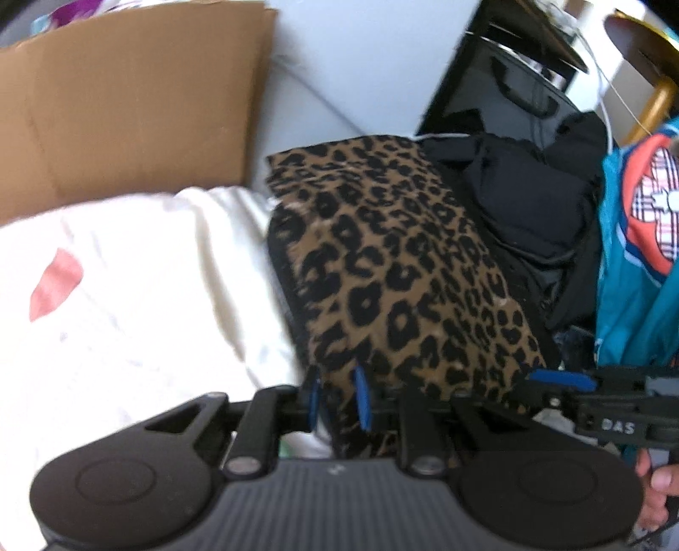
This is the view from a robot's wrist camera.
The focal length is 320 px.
<question>When you look at this photo, can you tell me which of the two, point <356, 99> or point <320, 451>, is positioned farther away from the camera that took it? Answer in a sentence.</question>
<answer>Seen from the camera, of point <356, 99> and point <320, 451> the further one is point <356, 99>.</answer>
<question>I want to know how far the cardboard box near <127, 106> is from the camera. Measure in cm. Answer in a sentence.</question>
<answer>The depth of the cardboard box near <127, 106> is 18.3 centimetres.</answer>
<question>Of point <461, 190> and point <342, 216>, which lies nearer to the camera? Answer in a sentence.</question>
<answer>Between point <461, 190> and point <342, 216>, the one closer to the camera is point <342, 216>.</answer>
<question>which one closer to camera, point <473, 204> or point <287, 506>? Answer in a sentence.</question>
<answer>Measured from the camera, the closer of point <473, 204> and point <287, 506> is point <287, 506>.</answer>
<question>What depth would a depth sensor at the camera report for point <116, 312>? Measure in cm. Answer in a sentence.</question>
<answer>From the viewpoint of this photo, point <116, 312> is 18.9 centimetres away.</answer>
<question>Between point <287, 506> and point <116, 312>, what's the distance? Measure in cm. Answer in a sentence.</question>
<answer>The actual distance between point <287, 506> and point <116, 312> is close to 21.4 centimetres.</answer>
<question>Tell me how far it is between point <473, 204> and point <342, 216>. Measure in cm. Answer in a sentence.</question>
<answer>The segment joining point <473, 204> and point <342, 216> has a length of 22.6 centimetres.</answer>
